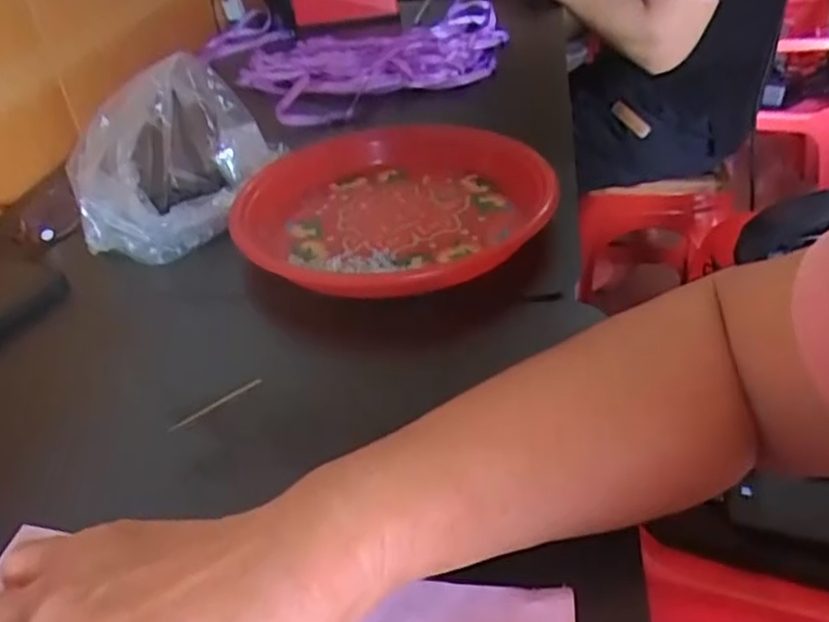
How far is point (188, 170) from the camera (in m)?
0.51
